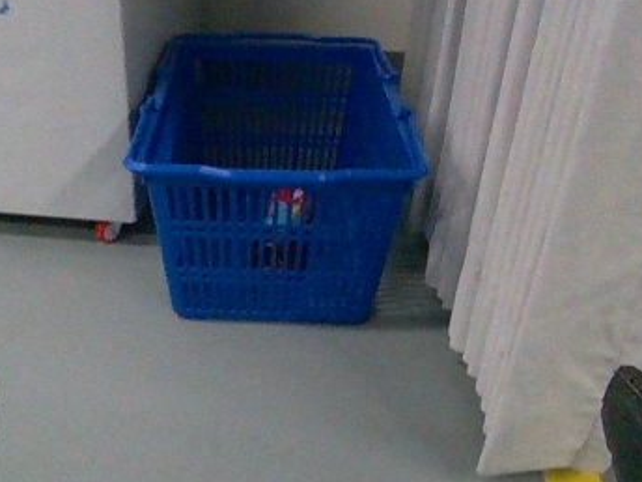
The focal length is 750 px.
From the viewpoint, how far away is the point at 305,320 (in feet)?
3.05

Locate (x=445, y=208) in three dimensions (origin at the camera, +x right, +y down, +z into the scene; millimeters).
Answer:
(147, -40, 918)

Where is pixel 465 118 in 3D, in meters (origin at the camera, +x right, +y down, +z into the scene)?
(0.160, -0.137, 0.855)

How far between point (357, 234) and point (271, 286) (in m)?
0.12

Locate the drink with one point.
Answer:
(286, 212)

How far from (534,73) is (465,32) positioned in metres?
0.23

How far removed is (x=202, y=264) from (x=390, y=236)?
221mm

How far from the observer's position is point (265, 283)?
893 millimetres

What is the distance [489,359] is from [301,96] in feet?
1.83

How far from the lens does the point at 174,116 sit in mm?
956

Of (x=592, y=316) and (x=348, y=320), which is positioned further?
(x=348, y=320)

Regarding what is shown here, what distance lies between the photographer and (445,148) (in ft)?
3.02

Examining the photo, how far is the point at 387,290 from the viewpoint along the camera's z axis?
101.1 centimetres

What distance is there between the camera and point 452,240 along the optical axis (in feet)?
2.96

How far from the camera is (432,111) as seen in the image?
37.55 inches

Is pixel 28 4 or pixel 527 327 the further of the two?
pixel 28 4

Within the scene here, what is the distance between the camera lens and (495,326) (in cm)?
72.3

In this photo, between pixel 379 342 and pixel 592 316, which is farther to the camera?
pixel 379 342
